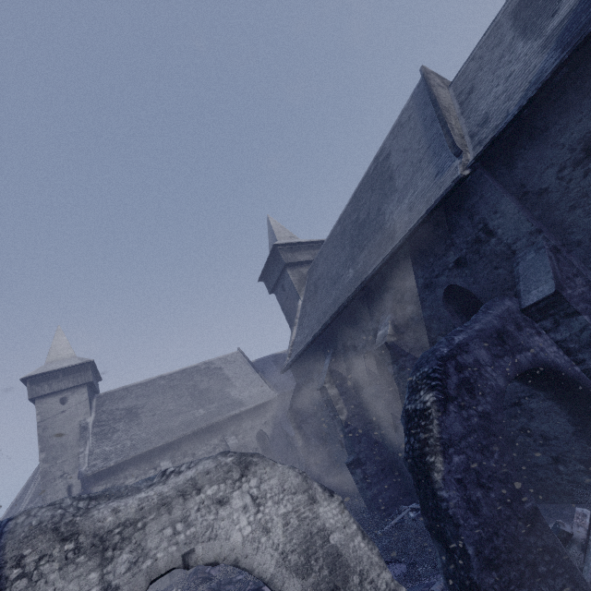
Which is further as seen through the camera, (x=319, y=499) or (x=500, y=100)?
(x=500, y=100)

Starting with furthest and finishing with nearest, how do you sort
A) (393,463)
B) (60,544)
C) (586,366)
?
(393,463) > (586,366) > (60,544)

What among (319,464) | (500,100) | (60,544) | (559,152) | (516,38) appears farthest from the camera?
(319,464)

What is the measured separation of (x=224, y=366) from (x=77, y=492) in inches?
507

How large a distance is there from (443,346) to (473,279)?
9.54 ft

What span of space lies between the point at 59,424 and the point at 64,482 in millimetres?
3783

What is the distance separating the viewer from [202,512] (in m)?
4.09

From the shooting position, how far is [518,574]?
3.72m

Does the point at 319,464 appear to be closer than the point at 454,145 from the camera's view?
No

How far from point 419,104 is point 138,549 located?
14.3m

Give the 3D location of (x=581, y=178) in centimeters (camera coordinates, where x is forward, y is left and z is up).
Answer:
(571, -552, 226)

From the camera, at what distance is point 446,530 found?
4012mm

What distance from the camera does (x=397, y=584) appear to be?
4.19m

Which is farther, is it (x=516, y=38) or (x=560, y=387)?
(x=516, y=38)

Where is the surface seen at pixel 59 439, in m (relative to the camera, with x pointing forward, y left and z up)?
(20.20, 16.13, -9.82)

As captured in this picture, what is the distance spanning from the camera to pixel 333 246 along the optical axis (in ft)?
54.0

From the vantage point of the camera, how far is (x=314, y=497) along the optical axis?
4512 millimetres

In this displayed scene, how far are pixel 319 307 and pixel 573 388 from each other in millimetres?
10187

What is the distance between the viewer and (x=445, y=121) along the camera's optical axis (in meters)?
8.30

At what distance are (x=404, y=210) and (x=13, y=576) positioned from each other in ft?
35.2

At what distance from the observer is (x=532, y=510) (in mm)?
4172

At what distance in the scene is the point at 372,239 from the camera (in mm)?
11094

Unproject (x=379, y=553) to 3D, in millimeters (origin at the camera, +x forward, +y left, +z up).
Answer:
(4348, -1230, -3797)
